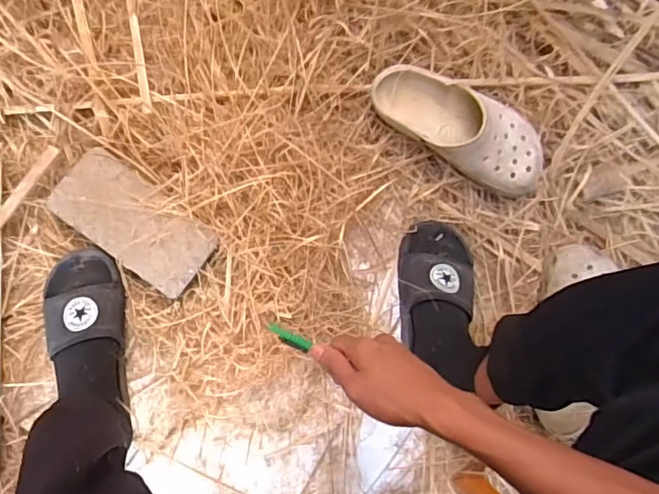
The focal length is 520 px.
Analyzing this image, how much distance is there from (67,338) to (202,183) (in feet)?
0.865

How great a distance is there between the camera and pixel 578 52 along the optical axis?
787 mm

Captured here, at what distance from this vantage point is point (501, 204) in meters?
0.804

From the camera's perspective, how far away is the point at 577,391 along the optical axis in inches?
20.63

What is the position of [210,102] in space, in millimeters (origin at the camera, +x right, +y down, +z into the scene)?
(-166, -201, 712)

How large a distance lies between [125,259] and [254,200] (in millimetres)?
186

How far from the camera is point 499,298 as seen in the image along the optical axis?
79.9 centimetres

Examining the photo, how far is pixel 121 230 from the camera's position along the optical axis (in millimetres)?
659

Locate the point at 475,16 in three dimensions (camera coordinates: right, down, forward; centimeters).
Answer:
(19.7, -31.6, 74.9)

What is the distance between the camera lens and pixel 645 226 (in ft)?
2.821

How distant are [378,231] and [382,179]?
7.7 centimetres

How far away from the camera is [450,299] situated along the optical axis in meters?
0.729

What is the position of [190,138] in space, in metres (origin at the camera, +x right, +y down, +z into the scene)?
(-0.191, -0.147, 0.697)

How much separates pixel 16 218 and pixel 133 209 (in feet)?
0.572

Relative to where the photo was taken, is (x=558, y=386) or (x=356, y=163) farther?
(x=356, y=163)

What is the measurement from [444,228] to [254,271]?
0.287m

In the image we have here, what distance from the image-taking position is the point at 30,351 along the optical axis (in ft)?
2.196

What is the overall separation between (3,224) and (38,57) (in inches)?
9.04

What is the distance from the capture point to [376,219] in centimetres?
78.7

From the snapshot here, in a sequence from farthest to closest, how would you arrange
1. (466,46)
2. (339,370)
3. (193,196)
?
(466,46) → (193,196) → (339,370)

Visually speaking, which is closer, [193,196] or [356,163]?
[193,196]

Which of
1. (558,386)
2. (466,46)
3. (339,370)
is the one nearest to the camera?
(339,370)
